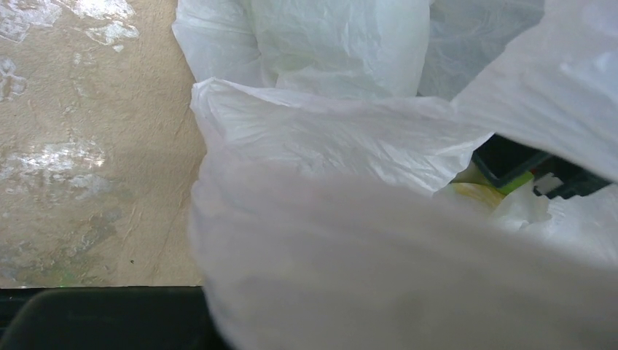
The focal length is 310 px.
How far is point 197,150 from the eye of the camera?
6.87 inches

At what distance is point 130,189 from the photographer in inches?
6.62

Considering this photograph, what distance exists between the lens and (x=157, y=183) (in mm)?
172

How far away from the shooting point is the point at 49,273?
0.166m

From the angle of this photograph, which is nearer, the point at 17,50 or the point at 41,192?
the point at 17,50

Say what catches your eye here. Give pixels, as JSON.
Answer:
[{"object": "yellowish fruit", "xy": [477, 193]}]

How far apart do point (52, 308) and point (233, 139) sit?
130mm

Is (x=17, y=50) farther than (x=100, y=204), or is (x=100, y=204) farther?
(x=100, y=204)

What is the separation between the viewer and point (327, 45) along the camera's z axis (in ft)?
0.517

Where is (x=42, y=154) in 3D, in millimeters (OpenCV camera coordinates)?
(-130, -11, 148)

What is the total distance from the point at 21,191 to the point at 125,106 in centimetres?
6.4

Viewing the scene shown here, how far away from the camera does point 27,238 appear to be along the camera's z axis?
15.7cm

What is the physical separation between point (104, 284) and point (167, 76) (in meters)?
0.124

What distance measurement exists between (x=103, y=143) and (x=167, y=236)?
0.206 ft

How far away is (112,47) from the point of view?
0.473ft

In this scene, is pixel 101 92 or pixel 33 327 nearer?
pixel 33 327

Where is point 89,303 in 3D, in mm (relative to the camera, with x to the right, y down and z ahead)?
(-24, 13, 33)

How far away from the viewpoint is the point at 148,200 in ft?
0.569
